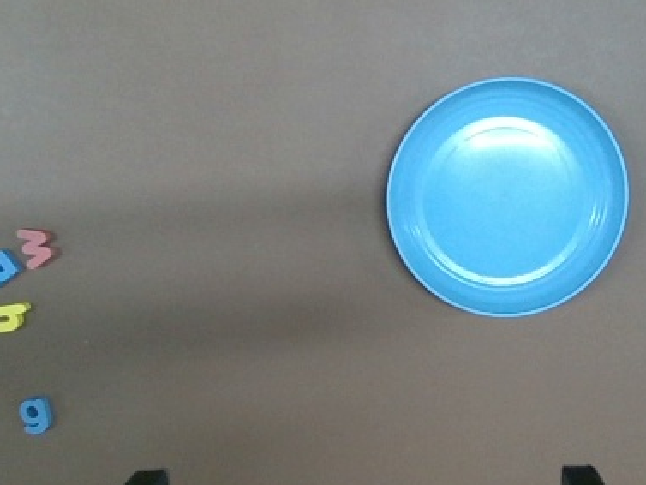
As far as I can tell, the blue plate at column 508, row 196 is 54 centimetres from the camera.
Relative to the camera, the surface at column 184, row 47 sits at a depth of 56 centimetres.
The picture puts the surface at column 211, row 19 at a depth of 56 centimetres.
The distance between the lens and the surface at column 9, row 103 is 59 centimetres.
The surface at column 564, row 405 has a depth from the camera of 57 centimetres.
The z-distance from the camera to the surface at column 458, row 422 is 59 centimetres.
The depth of the surface at column 348, row 230 is 57 centimetres.
The depth at the surface at column 218, row 386 is 61 centimetres.
